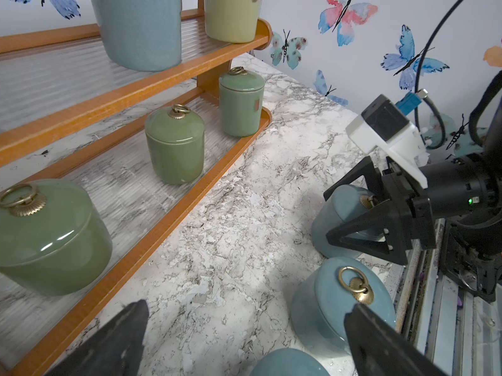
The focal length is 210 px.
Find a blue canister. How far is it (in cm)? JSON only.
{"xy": [343, 284], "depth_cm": 18.4}
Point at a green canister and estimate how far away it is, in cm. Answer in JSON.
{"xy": [38, 232], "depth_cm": 15.3}
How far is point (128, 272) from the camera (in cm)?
21.8
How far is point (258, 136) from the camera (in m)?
0.46
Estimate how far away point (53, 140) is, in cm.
13.8
